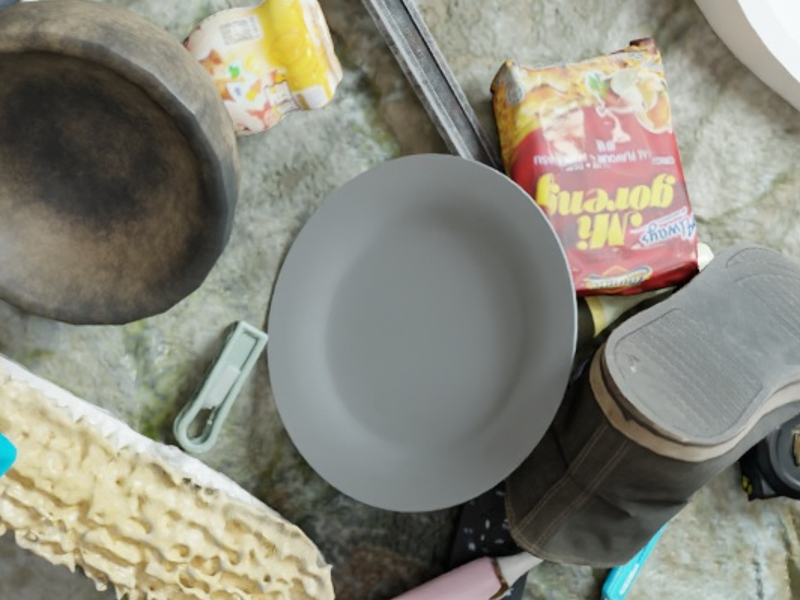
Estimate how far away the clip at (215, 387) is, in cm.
73.6
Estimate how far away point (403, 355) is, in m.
0.685
